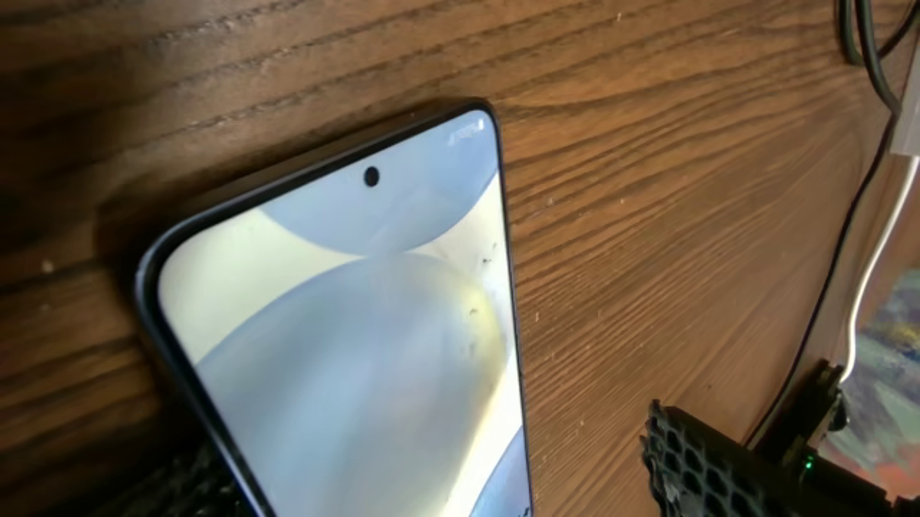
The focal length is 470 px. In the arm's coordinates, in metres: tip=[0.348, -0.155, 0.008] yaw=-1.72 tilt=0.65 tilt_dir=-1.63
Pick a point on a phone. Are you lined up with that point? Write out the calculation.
Phone: pixel (324, 293)
Going straight down, the gripper lands at: (419, 388)
Error right in the picture ≈ -0.019 m
Error up in the picture ≈ 0.031 m
Picture right, in the arm's axes = (cos(yaw), sin(yaw)) = (cos(-1.72), sin(-1.72)) = (-0.149, -0.989)
Picture up, in the arm's axes = (-sin(yaw), cos(yaw)) = (0.989, -0.149)
Move = error right × picture right + error up × picture up = -0.019 × (-0.149, -0.989) + 0.031 × (0.989, -0.149) = (0.033, 0.014) m
New position = tip + move = (0.348, -0.155) + (0.033, 0.014) = (0.381, -0.141) m
Length of the move = √(0.033² + 0.014²) = 0.036 m
Lined up (within 0.02 m)? 0.036 ≥ 0.02, so no
